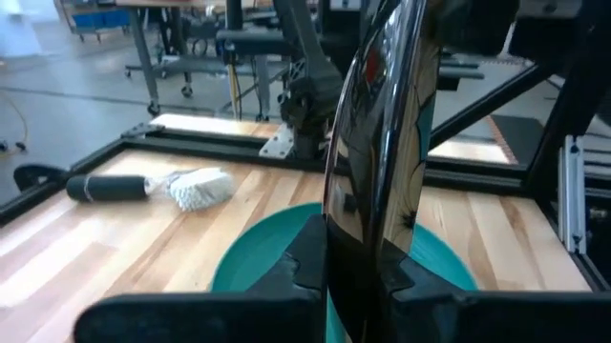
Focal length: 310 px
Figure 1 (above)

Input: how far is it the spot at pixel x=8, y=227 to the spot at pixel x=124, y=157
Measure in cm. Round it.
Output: 20 centimetres.
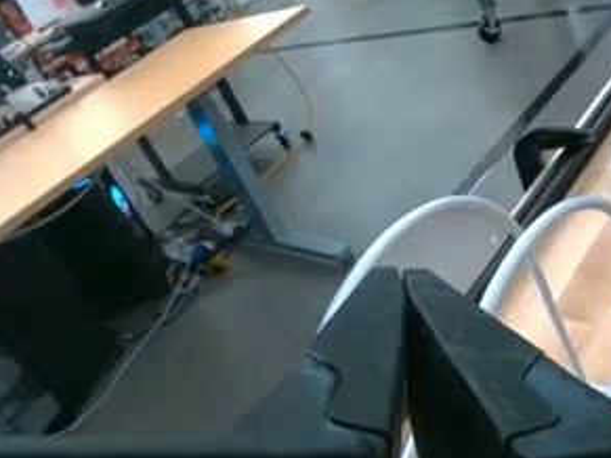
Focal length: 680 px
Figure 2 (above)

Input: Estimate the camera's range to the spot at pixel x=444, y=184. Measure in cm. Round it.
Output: 237 centimetres.
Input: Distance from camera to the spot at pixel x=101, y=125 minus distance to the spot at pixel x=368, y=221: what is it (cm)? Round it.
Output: -46 centimetres.
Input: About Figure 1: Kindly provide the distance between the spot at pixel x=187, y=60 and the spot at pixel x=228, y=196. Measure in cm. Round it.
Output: 334 centimetres.
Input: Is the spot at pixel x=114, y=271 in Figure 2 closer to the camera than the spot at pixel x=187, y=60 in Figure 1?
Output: Yes.
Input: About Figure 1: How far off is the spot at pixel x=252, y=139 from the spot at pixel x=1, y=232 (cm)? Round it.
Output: 38 centimetres.
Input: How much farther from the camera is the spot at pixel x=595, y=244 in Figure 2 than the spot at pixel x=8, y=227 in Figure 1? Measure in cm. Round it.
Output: 15 centimetres.
